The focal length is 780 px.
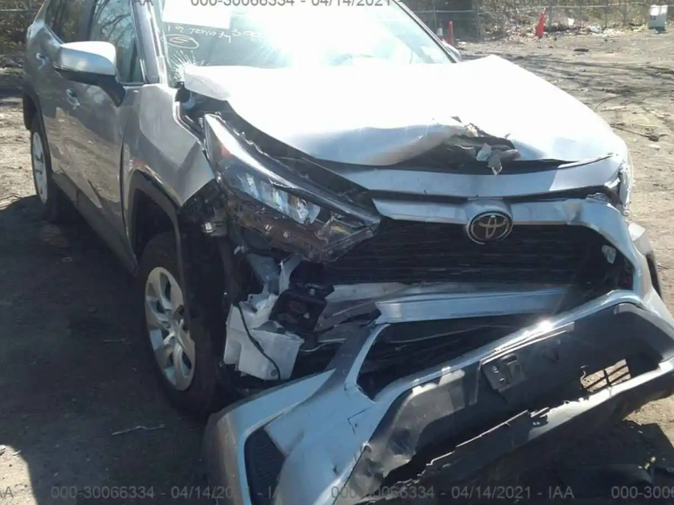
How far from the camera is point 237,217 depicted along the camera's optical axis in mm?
2813

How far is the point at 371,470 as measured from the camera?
240cm

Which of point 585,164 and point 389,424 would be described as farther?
point 585,164

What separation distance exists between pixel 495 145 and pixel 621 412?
1050 mm

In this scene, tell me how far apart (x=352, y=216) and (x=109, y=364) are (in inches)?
81.0

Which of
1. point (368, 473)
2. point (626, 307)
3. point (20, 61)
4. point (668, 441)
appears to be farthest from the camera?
point (20, 61)

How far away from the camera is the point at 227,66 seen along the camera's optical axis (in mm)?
3750

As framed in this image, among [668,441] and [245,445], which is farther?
[668,441]

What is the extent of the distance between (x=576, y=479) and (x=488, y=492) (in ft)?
2.60

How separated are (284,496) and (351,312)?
69 cm

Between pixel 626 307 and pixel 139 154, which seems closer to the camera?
pixel 626 307

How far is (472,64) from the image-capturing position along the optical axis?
4051mm

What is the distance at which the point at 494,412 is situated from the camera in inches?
102

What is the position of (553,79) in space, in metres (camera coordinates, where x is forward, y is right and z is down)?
(14.28, 3.87, -3.08)

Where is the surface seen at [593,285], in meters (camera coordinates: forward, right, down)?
(3.09, 1.00, 0.13)

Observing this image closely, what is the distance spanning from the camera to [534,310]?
299 cm

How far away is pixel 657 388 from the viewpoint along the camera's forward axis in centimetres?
281

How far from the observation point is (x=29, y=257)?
5.58 meters

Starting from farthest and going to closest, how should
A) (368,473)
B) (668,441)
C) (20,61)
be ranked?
(20,61)
(668,441)
(368,473)

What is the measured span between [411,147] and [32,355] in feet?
8.42

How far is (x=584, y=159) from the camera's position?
3.08 m

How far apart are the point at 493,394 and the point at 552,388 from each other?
237mm

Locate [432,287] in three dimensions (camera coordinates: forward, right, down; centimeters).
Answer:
(286, 35, 13)
